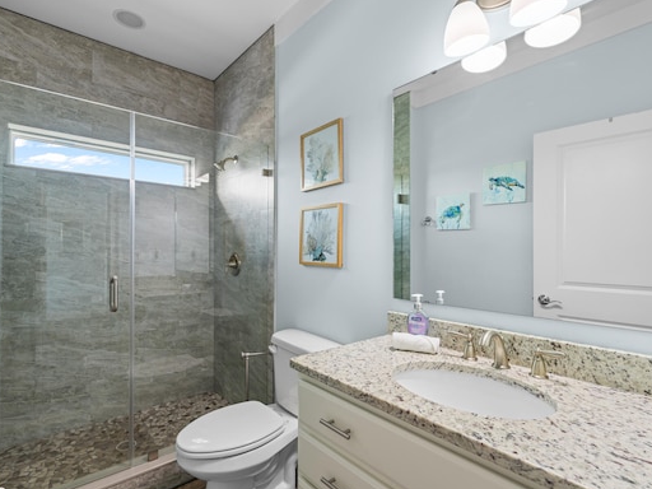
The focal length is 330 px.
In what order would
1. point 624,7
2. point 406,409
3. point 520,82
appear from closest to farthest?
point 406,409
point 624,7
point 520,82

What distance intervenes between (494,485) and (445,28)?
1.42 meters

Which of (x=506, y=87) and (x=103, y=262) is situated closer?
(x=506, y=87)

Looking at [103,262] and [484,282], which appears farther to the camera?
[103,262]

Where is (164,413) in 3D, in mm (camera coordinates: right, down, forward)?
(-1056, 1101, 2120)

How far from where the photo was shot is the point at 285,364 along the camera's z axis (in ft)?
5.72

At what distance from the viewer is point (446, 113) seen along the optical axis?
129 cm

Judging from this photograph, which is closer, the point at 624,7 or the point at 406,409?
the point at 406,409

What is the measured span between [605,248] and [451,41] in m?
0.81

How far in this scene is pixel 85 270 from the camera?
1.97m

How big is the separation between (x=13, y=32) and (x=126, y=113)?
32.7 inches

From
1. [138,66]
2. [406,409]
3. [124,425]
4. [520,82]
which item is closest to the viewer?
[406,409]

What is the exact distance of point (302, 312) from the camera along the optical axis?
1.91 m

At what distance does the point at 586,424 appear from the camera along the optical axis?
2.31 feet

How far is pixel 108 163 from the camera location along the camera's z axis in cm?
202

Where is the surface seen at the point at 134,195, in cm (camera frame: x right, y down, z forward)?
(-121, -31, 205)

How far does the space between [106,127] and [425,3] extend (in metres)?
1.89

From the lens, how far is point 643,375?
853 millimetres

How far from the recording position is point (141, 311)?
2.12 m

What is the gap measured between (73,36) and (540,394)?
3.11 metres

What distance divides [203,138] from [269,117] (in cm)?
50

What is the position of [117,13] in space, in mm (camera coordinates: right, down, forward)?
(-1281, -1416, 1993)

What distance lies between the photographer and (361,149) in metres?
1.59
